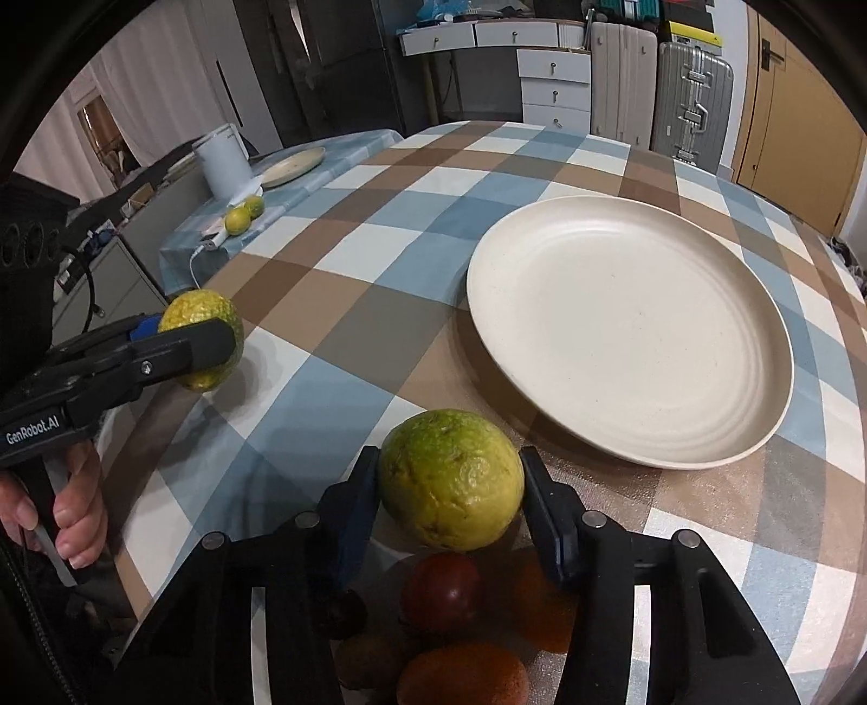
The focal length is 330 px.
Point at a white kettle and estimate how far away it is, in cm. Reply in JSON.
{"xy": [221, 153], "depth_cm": 62.7}
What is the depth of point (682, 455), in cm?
11.3
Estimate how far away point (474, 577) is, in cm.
9.5
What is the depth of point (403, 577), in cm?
11.7
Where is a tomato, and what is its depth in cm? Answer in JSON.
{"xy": [444, 591], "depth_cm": 8.9}
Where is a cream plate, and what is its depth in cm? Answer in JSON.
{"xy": [615, 312], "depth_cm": 17.1}
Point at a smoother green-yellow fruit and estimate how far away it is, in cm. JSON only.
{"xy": [450, 470], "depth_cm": 9.1}
